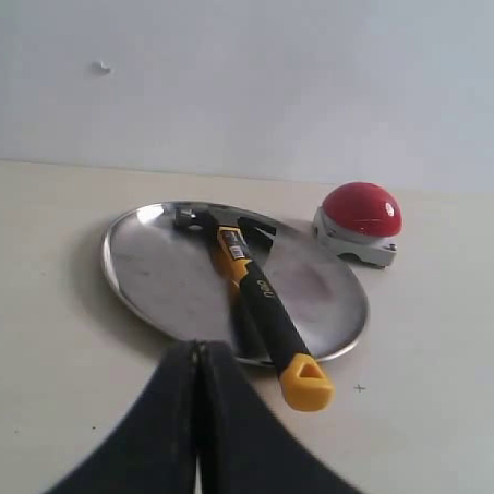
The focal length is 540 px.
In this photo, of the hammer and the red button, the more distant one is the red button.
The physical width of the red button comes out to 83 mm.
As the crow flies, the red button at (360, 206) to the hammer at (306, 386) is 303 mm.
